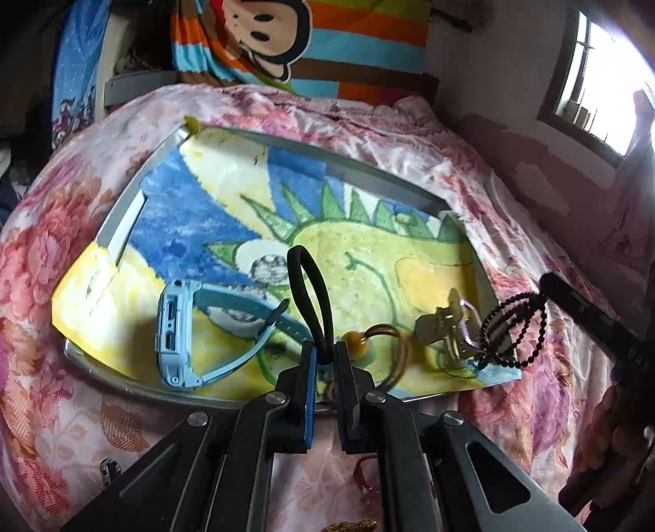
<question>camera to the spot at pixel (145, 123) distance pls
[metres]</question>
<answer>0.224 m</answer>
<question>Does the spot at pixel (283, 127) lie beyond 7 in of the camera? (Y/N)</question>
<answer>Y</answer>
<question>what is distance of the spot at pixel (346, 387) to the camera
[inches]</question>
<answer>3.4 in</answer>
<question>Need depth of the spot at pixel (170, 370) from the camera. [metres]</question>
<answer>0.092 m</answer>
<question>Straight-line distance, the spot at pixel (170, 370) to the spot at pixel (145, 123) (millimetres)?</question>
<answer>338 mm</answer>
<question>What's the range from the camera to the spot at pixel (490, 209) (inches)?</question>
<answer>25.0 in</answer>
